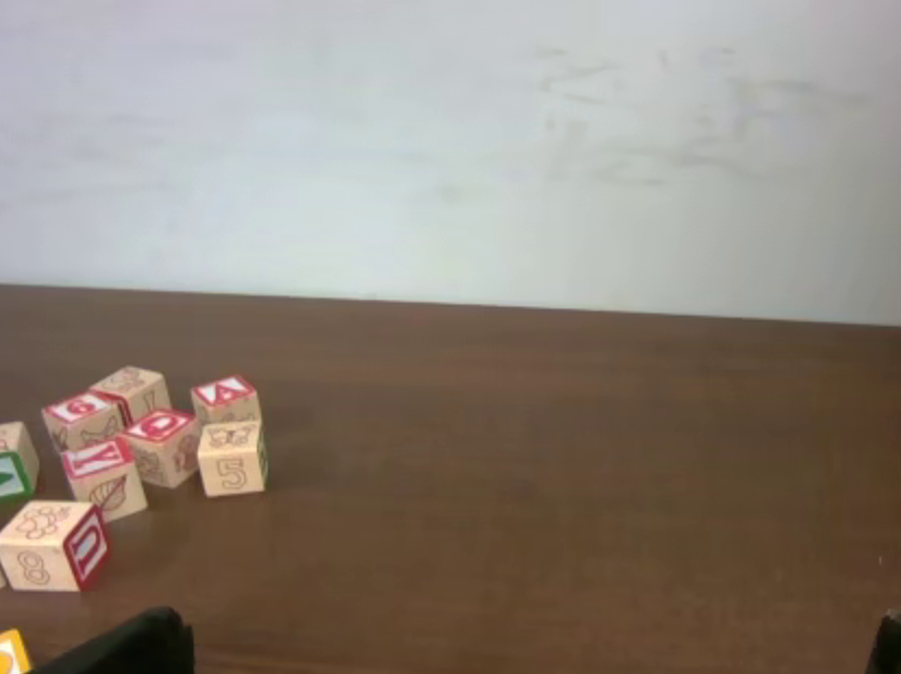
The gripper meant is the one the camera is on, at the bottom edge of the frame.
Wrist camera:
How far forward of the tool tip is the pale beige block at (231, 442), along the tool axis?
26.9 cm.
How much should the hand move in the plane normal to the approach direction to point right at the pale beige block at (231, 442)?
Left: 16.5 cm and down: 11.7 cm.
